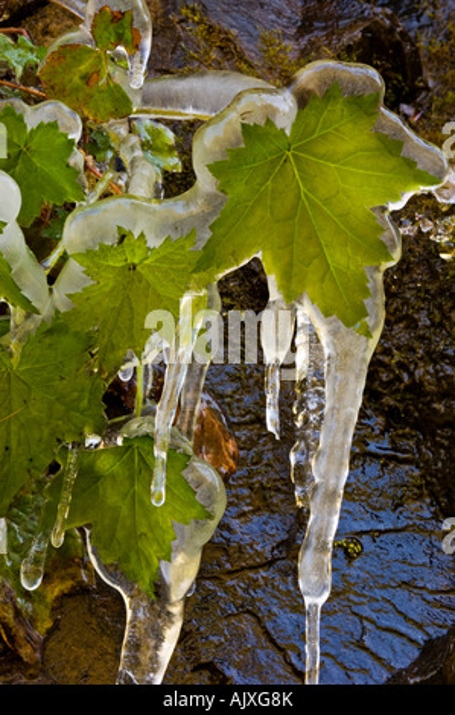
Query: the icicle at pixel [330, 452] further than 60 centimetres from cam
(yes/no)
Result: No.
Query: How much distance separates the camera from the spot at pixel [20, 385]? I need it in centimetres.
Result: 41
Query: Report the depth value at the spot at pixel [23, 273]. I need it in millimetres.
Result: 406
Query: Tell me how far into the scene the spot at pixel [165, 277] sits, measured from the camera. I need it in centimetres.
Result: 38
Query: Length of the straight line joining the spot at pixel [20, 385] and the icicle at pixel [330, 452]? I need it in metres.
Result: 0.11
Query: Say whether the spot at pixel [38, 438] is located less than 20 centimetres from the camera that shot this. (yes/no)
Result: No.
